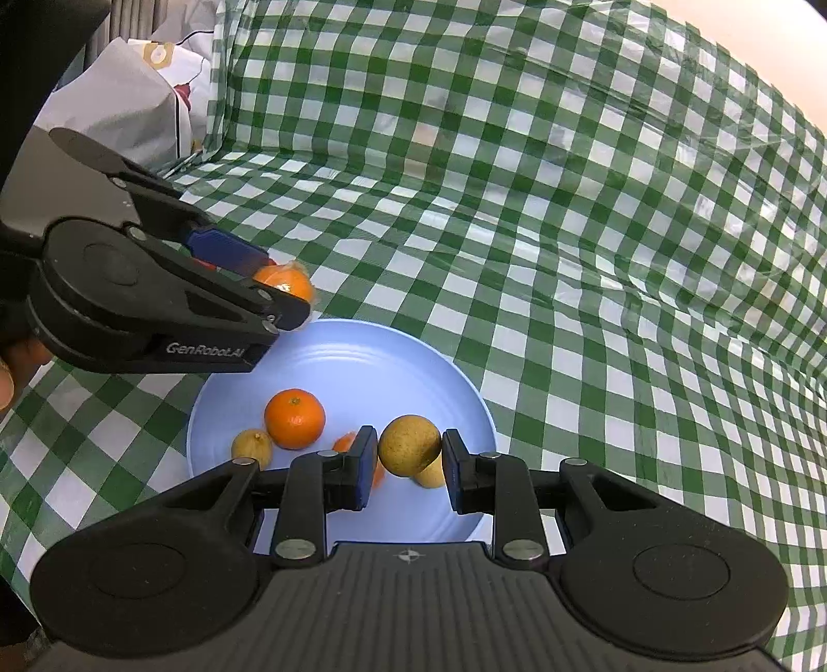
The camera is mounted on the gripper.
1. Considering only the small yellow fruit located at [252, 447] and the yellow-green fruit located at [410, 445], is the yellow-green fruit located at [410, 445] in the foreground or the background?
the foreground
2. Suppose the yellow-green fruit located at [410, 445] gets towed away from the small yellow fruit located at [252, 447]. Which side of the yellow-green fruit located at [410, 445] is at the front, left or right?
right
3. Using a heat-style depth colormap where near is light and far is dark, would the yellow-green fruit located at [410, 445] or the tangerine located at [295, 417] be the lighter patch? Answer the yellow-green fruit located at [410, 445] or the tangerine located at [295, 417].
the yellow-green fruit
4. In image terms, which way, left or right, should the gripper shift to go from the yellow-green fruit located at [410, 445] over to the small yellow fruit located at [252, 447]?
left
